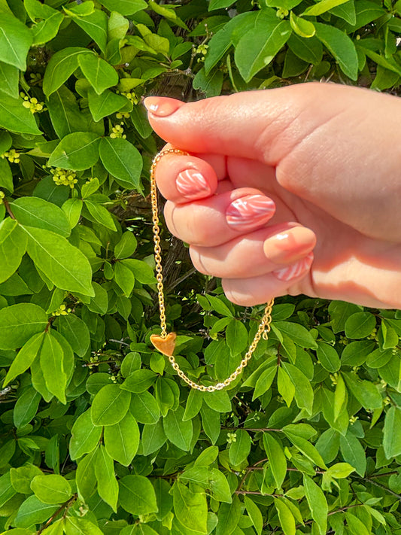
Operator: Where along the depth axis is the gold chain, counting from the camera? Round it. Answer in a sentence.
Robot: Seen from the camera, the gold chain lies at a depth of 21 cm.
